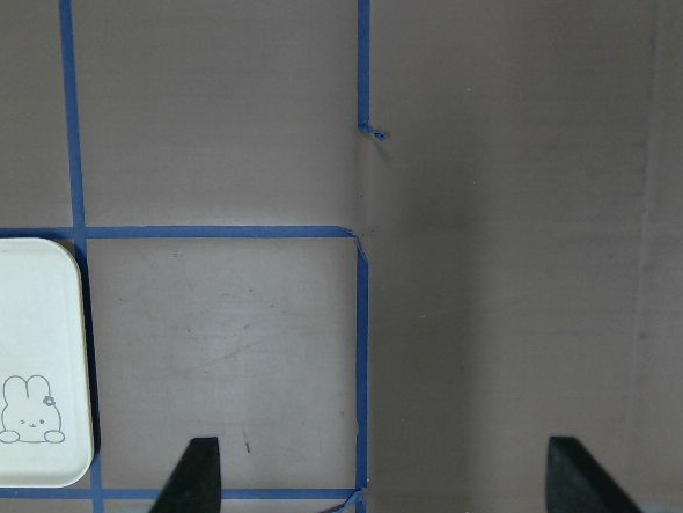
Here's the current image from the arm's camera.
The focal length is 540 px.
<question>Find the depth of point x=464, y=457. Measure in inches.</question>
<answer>19.0</answer>
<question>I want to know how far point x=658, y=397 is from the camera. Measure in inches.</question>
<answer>18.6</answer>
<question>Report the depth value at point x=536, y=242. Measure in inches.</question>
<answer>17.9</answer>
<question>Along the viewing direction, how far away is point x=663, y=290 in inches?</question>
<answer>18.1</answer>
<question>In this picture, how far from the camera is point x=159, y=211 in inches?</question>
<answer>17.8</answer>
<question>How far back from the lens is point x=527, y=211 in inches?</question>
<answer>17.7</answer>
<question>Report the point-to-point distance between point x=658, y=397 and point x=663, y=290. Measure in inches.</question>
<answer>3.8</answer>
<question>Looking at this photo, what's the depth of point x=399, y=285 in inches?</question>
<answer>18.1</answer>
